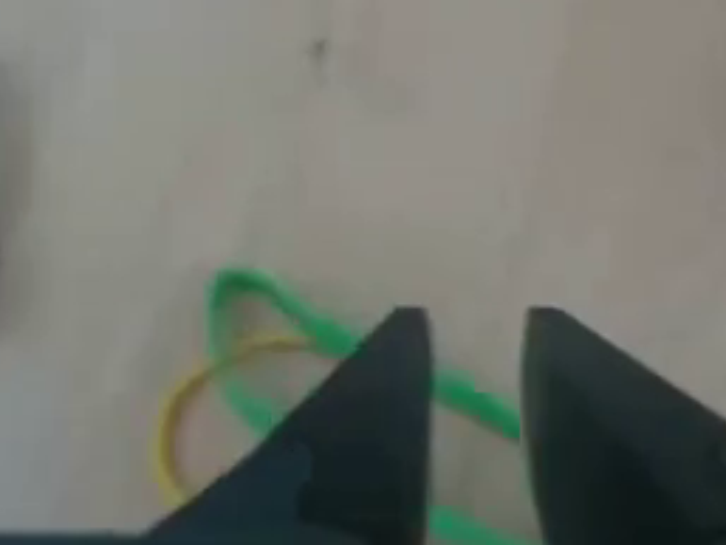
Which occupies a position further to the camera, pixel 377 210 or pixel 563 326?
pixel 377 210

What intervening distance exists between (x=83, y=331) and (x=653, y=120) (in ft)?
0.35

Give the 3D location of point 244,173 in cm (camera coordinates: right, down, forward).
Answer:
(-2.2, -1.8, 16.9)

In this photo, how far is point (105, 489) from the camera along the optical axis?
0.16 meters

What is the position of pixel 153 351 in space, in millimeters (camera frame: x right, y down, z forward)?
(-37, 14, 163)

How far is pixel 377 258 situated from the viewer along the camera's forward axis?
16.0 cm

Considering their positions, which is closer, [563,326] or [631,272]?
[563,326]

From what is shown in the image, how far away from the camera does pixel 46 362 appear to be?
166 millimetres

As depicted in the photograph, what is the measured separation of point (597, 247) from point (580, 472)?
0.07m

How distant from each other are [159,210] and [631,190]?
0.277 ft

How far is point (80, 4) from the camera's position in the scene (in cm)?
18.6

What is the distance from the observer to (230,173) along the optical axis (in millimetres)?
169

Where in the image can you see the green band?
(258,326)

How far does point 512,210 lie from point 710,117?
3.8 centimetres

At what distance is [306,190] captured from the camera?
16.5 centimetres

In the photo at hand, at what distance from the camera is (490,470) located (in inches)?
5.79

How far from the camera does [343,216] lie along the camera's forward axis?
16.3 centimetres
